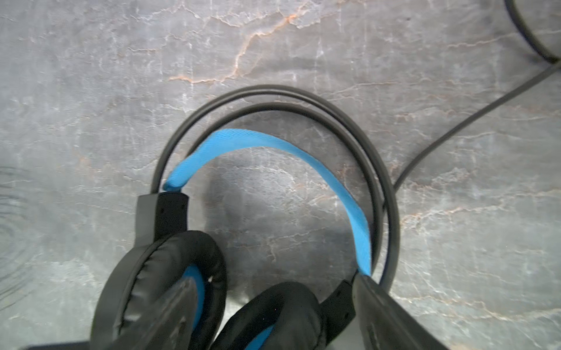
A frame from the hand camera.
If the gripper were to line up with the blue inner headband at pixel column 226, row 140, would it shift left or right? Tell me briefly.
left
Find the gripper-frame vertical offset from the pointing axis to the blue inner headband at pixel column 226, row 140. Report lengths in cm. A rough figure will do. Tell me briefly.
A correction of 5cm up.
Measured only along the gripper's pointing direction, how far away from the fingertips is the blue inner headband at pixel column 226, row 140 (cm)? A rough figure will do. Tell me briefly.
About 7cm, forward only.
